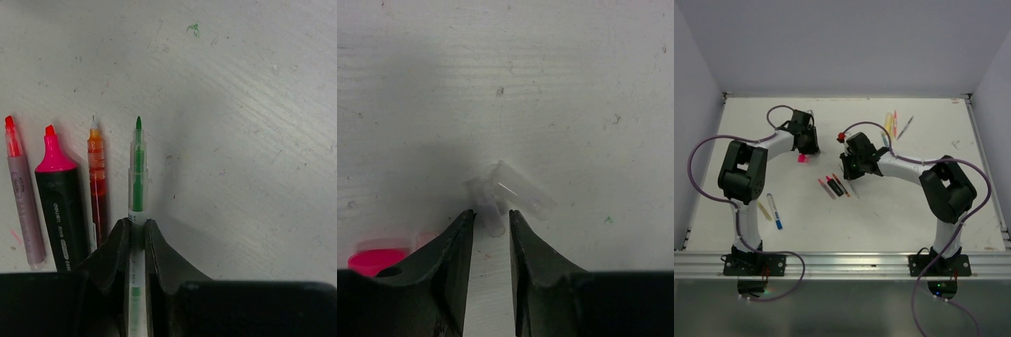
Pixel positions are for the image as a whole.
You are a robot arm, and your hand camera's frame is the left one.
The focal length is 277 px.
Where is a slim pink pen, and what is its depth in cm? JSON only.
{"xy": [22, 203], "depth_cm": 18.1}
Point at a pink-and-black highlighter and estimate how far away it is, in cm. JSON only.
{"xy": [58, 211], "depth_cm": 17.0}
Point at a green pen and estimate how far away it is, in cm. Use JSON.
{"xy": [138, 168], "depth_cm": 14.8}
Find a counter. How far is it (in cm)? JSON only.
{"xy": [260, 105], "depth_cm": 14.4}
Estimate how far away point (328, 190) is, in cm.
14.6
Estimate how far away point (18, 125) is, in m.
0.179
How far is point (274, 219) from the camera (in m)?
0.155
